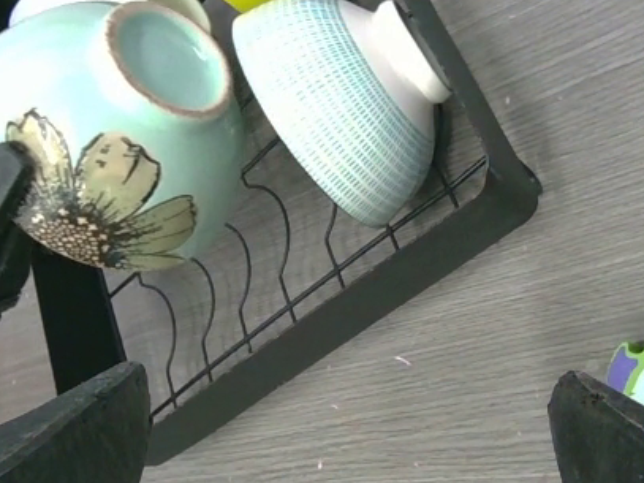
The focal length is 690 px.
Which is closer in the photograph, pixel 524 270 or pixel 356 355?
pixel 524 270

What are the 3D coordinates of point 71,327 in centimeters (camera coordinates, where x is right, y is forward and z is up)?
(-15.5, 43.3, -5.4)

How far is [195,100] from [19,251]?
0.095m

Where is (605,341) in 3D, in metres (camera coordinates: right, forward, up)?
(0.121, 0.281, -0.042)

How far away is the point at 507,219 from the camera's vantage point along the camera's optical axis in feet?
0.947

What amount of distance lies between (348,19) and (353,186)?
67 mm

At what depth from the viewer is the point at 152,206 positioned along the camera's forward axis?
26.5cm

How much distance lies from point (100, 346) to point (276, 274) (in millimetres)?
128

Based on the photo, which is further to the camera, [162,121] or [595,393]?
[162,121]

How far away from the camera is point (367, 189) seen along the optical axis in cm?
28.2

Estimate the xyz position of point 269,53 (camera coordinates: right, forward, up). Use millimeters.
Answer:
(-19, 273, 72)

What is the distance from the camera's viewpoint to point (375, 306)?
31.3cm

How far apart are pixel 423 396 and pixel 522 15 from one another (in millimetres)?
190

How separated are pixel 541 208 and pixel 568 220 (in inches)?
0.57

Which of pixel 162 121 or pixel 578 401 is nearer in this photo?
pixel 578 401

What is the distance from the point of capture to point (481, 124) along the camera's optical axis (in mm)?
274

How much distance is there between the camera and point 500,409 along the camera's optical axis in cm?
30.5

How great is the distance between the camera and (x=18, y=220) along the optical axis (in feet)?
0.875

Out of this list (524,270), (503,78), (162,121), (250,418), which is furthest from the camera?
(250,418)

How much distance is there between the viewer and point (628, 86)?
29.4 cm

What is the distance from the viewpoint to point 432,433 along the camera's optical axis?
0.325 meters

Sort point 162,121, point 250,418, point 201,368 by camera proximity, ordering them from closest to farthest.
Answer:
point 162,121 < point 250,418 < point 201,368

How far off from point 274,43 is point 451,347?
0.160 m
